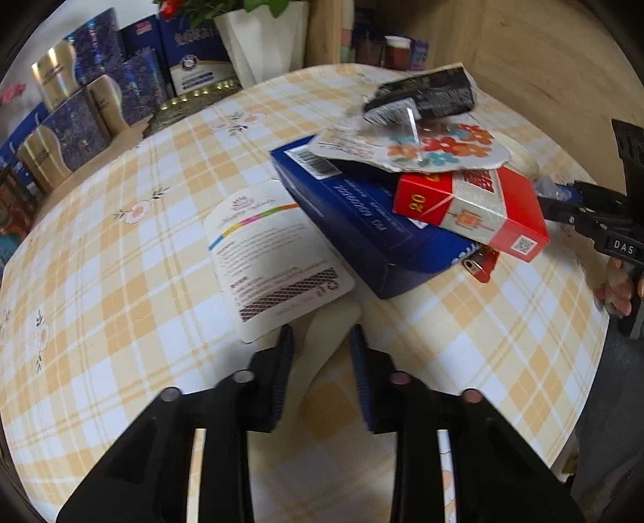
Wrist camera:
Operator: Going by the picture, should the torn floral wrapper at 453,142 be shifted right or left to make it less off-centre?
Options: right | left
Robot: left
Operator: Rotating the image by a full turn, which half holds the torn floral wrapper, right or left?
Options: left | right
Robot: right
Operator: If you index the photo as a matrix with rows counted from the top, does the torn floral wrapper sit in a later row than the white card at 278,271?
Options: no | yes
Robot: no
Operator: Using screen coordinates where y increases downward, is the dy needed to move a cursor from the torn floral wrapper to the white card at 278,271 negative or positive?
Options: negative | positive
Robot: positive
